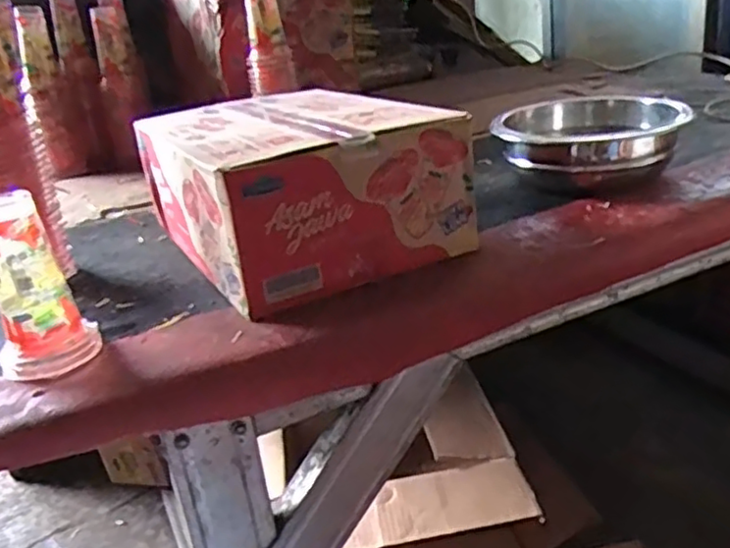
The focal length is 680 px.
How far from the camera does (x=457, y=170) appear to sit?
60.6cm

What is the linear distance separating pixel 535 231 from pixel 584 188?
0.117m

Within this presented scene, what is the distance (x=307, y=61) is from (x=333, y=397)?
63.6 cm

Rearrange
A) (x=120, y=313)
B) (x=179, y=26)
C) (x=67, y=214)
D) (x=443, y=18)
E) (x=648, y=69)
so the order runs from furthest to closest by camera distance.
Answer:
(x=443, y=18), (x=648, y=69), (x=179, y=26), (x=67, y=214), (x=120, y=313)

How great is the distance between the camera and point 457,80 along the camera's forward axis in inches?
66.00

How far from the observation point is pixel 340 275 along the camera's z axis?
0.592 metres

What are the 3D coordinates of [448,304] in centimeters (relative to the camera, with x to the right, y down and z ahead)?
(7.0, 2.6, 56.6)

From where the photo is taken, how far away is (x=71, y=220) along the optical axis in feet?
2.856

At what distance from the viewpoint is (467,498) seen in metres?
0.909

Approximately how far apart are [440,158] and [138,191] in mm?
520

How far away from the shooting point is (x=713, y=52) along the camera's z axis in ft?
4.605

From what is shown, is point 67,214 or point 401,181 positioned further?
point 67,214

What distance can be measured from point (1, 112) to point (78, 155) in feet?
1.687

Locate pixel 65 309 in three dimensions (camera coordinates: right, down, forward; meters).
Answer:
(-0.231, 0.028, 0.520)

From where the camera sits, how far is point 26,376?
0.510 m

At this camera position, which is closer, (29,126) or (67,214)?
(29,126)

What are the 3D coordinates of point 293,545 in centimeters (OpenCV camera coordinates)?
(-6.5, 24.8, 61.8)

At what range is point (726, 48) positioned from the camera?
4.531 feet

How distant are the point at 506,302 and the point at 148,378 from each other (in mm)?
305

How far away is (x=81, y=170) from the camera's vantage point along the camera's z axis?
1.142 m

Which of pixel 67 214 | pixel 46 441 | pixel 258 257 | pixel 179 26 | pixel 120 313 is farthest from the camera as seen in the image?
pixel 179 26

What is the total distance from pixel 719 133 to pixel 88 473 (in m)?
1.322
